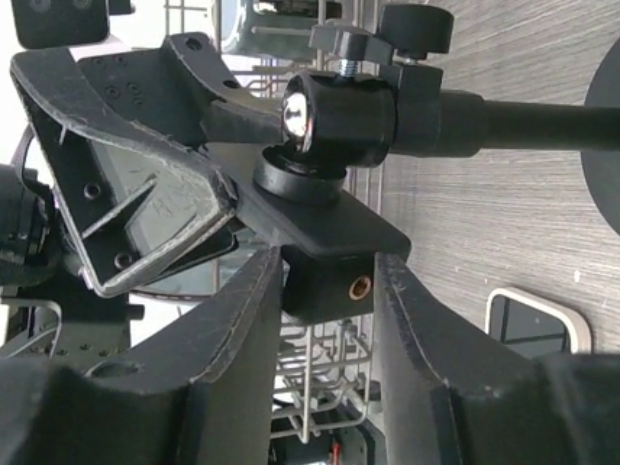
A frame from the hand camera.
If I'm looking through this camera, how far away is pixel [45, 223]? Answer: The depth is 295 mm.
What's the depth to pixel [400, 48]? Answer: Pixel [400, 48] sits about 157 mm away.
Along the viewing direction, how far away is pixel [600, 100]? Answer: It's about 250 mm away.
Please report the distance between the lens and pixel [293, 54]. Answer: Close to 491 mm.
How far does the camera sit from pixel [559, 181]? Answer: Roughly 298 mm from the viewpoint.
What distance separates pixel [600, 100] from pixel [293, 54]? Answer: Just about 298 mm.
